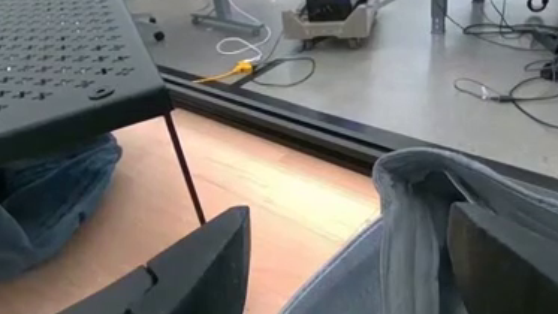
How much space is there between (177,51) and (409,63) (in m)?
1.41

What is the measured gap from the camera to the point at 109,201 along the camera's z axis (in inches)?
14.56

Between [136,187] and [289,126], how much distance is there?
0.13 metres

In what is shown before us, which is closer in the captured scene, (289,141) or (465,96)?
(289,141)

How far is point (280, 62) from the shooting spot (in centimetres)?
260.9

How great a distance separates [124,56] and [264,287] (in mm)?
145

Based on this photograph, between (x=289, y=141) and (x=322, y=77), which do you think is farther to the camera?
(x=322, y=77)

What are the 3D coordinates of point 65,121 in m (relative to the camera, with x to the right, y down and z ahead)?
(-0.077, -0.013, 0.177)

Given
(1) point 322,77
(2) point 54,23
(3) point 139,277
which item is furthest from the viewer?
(1) point 322,77

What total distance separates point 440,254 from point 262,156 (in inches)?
8.99

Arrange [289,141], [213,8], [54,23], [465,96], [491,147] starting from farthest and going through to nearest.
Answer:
[213,8] > [465,96] > [491,147] > [289,141] > [54,23]

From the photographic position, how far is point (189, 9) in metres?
3.56

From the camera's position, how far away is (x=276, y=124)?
39.7cm

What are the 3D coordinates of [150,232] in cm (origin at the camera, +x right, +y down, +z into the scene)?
(-8.7, 5.1, 33.2)

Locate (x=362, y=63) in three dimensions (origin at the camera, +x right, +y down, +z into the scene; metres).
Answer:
(0.436, -0.484, 2.452)

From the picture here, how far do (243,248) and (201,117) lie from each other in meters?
0.36

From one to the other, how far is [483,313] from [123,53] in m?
0.20

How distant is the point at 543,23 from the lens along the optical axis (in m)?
2.52

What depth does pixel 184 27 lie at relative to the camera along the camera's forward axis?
328.1 cm

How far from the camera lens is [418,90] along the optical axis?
2148mm

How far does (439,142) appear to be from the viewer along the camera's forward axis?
5.915ft

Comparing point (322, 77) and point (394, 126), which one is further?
point (322, 77)

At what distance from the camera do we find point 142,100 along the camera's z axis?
187mm
